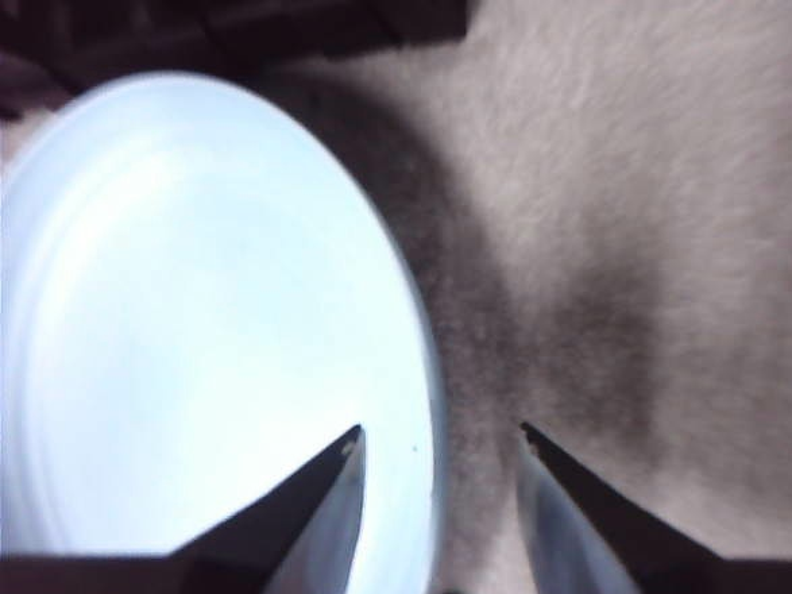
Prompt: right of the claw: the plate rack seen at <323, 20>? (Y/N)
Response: N

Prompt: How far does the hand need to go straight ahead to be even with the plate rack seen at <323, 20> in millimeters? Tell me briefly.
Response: About 74 mm along the axis.

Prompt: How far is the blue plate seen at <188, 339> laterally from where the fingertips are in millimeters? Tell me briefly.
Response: Best guess: 84 mm left.

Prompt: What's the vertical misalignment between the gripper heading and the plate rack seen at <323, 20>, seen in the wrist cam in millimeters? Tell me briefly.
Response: Just 88 mm up.

